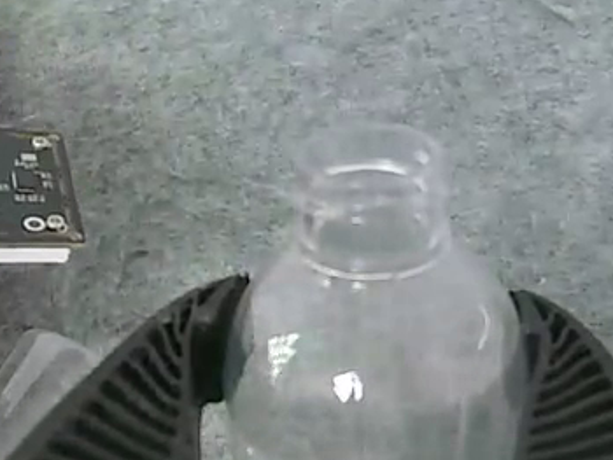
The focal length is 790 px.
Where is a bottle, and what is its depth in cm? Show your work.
Position in the image: (373, 368)
Opposite edges: (226, 357), (522, 357)
Span in pixels = 522 − 226 = 296 px
Actual span ≈ 4.4 cm
Distance = focal length × actual span ÷ span in pixels = 790 × 4.4 ÷ 296 = 11.7 cm
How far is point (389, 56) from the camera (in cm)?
33.3
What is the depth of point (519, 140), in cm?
29.7
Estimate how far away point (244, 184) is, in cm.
29.8
